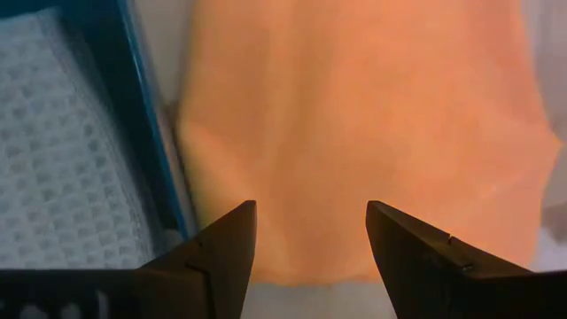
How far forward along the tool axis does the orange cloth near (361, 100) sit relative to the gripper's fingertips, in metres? about 0.066 m
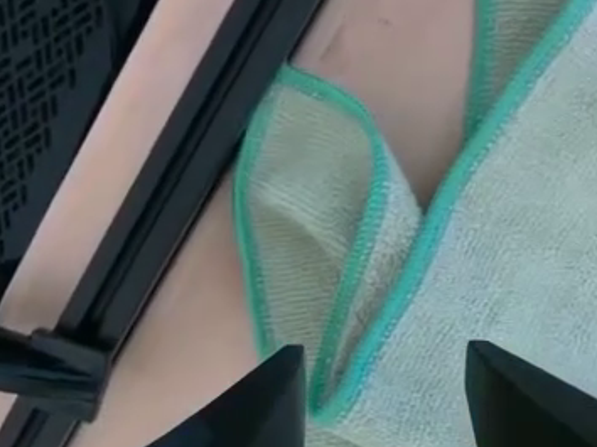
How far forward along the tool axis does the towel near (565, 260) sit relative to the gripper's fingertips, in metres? about 0.056 m
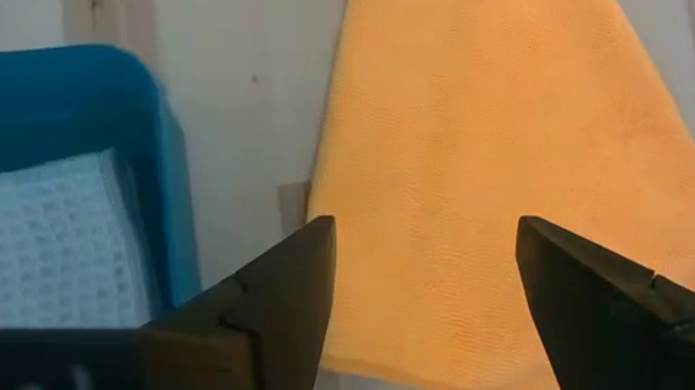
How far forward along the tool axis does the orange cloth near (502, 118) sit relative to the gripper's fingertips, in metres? about 0.142 m
